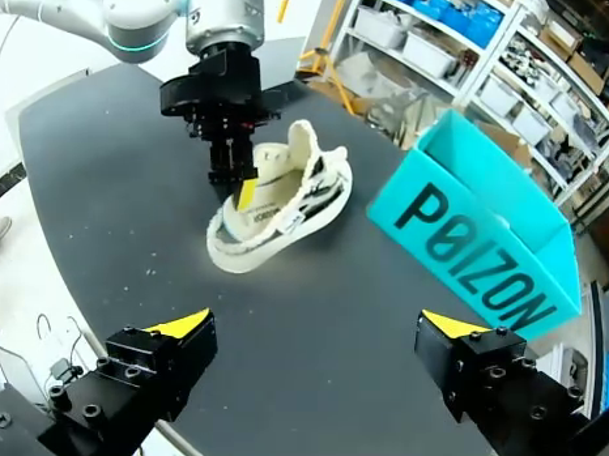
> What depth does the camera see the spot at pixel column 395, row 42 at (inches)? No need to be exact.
Roughly 70 inches from the viewpoint.
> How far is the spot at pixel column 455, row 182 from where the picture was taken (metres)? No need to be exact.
The camera is 0.32 metres from the spot at pixel column 455, row 182.
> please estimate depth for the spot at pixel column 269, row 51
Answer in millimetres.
Maybe 515 millimetres.
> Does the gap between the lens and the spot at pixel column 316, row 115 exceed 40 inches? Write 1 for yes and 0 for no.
0
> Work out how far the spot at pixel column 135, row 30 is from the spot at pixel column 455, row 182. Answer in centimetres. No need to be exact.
Best guess: 44 centimetres.
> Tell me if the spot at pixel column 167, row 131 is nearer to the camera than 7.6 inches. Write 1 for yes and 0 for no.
0
